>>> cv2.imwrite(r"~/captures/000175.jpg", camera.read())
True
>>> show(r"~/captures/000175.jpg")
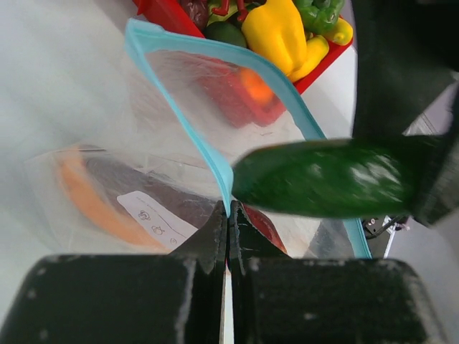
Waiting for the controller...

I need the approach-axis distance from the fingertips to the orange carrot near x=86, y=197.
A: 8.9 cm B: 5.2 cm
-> A: 8.9 cm
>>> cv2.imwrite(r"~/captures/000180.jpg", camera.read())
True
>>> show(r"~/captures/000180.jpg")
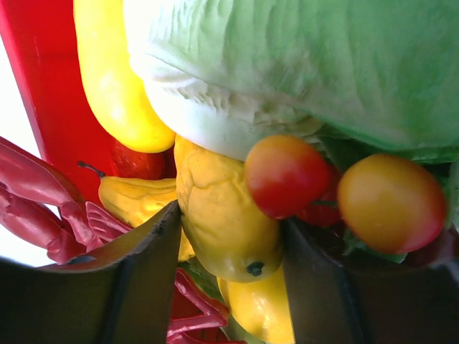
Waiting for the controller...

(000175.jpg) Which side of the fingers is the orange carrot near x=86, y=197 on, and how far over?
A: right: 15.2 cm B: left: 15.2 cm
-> B: left: 15.2 cm
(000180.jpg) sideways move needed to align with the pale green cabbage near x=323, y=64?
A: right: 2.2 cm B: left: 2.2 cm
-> A: right: 2.2 cm
